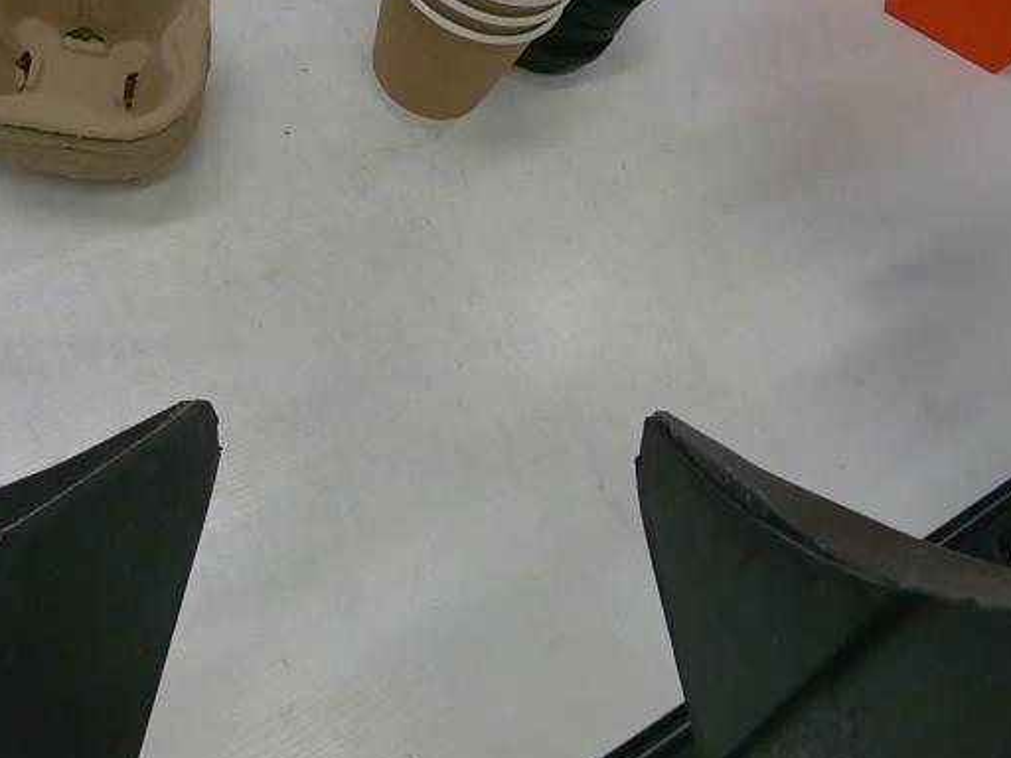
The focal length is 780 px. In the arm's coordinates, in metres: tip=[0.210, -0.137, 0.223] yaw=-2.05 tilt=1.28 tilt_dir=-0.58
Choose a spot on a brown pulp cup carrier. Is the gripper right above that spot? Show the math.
Brown pulp cup carrier: at (40, 30)
Where the gripper would land: (289, 544)
Gap right in the image ≈ -0.134 m
Gap up in the image ≈ 0.211 m
Image right, in the arm's axes = (cos(yaw), sin(yaw)) = (cos(-2.05), sin(-2.05)) = (-0.461, -0.887)
Image up, in the arm's axes = (-sin(yaw), cos(yaw)) = (0.887, -0.461)
Move = gap right · image right + gap up · image up = -0.134 · (-0.461, -0.887) + 0.211 · (0.887, -0.461) = (0.249, 0.022) m
Goal = tip + move = (0.210, -0.137) + (0.249, 0.022) = (0.459, -0.115) m
Length of the move = √(0.249² + 0.022²) = 0.250 m
Lined up (within 0.02 m)? 0.250 ≥ 0.02, so no
